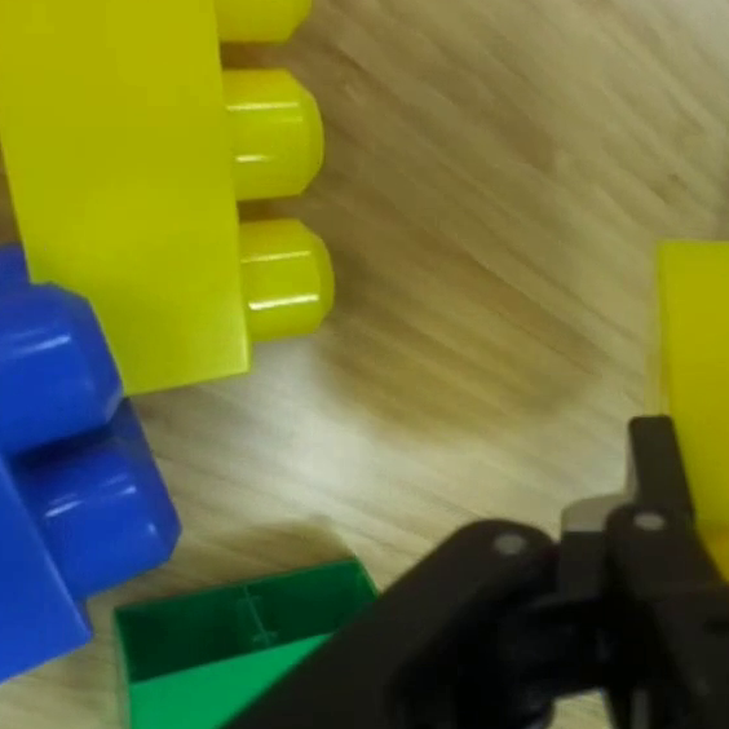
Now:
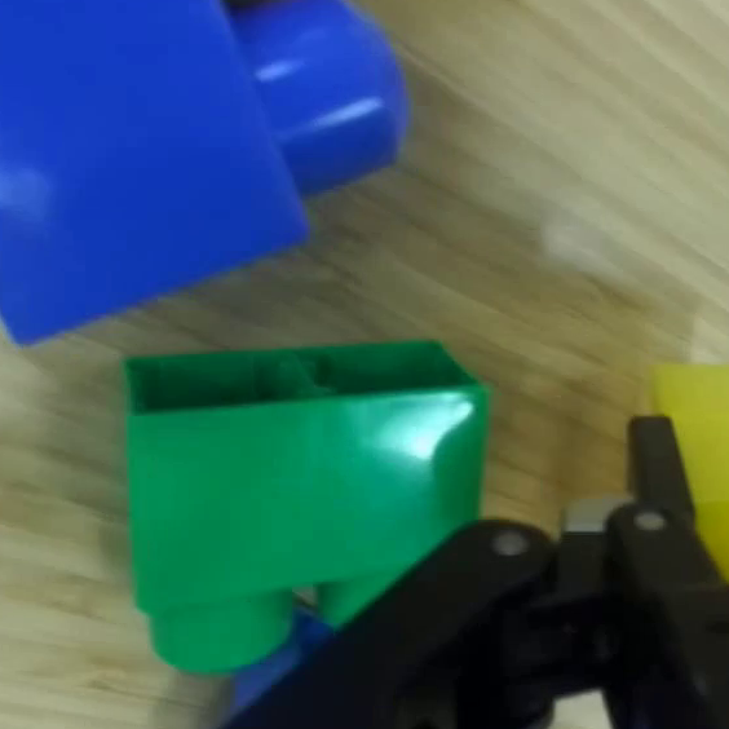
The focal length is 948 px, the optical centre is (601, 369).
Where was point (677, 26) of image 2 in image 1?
[445, 345]
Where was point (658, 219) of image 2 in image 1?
[426, 485]
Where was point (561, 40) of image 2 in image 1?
[342, 364]
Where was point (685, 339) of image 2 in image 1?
hidden
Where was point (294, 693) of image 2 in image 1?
on the gripper
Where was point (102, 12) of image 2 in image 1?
out of view
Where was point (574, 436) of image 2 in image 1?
hidden
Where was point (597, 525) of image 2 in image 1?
on the gripper
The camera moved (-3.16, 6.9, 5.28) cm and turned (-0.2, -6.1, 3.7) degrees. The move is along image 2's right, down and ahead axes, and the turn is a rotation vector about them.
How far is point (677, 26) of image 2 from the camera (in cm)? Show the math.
In image 1: (445, 345)
Lens distortion: small
Without the rotation = (445, 345) rotated by (0.2, 6.1, -3.7) degrees = (546, 349)
Disparity in y = 349 - 26 = 323 px
Pixels from centre = 349 - 369 = -20 px
Depth = (focal length * move down - pixels from centre * move ahead) / disparity = (948 * 6.9 - (-20) * 5.28) / 323 = (6541.2 - (-105.6)) / 323 = 6646.8 / 323 = 20.6 cm
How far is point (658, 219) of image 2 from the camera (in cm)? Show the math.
In image 1: (426, 485)
Lens distortion: small
Without the rotation = (426, 485) rotated by (0.2, 6.1, -3.7) degrees = (536, 488)
Disparity in y = 488 - 219 = 269 px
Pixels from centre = 488 - 369 = 119 px
Depth = (focal length * move down - pixels from centre * move ahead) / disparity = (948 * 6.9 - 119 * 5.28) / 269 = (6541.2 - 628.32) / 269 = 5912.88 / 269 = 22.0 cm
